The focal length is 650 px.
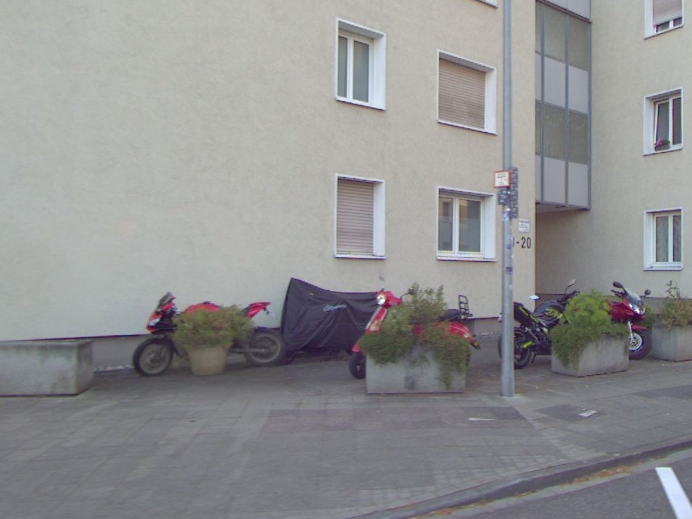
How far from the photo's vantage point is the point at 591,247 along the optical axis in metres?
18.9

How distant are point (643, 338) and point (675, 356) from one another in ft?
1.91

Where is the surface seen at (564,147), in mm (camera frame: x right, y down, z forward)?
(6328, -3114, 18366)

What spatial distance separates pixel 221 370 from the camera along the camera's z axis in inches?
317

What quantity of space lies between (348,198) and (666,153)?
382 inches

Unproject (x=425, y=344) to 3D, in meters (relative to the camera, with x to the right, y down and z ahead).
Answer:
(0.98, 1.00, 7.95)

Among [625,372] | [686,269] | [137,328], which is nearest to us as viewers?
[625,372]

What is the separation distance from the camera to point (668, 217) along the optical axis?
671 inches

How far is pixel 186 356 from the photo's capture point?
8.05 m

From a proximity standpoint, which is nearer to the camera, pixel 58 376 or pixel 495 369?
pixel 58 376

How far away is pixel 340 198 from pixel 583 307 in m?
5.05

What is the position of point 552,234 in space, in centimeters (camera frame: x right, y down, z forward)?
(659, -78, 2020)

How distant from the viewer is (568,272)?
64.2 feet

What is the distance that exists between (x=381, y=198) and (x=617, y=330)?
5046 millimetres

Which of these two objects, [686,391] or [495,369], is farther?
[495,369]

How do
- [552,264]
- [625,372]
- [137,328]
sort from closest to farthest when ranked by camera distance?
[625,372] → [137,328] → [552,264]

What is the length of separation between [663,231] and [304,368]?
12248mm

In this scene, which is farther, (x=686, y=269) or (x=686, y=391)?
(x=686, y=269)

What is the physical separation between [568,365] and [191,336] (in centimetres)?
523

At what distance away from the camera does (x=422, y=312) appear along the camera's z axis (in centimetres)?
815

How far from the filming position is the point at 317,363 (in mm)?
9916

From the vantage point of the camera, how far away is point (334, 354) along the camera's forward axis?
35.6ft

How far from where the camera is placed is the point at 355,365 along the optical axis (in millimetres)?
9183
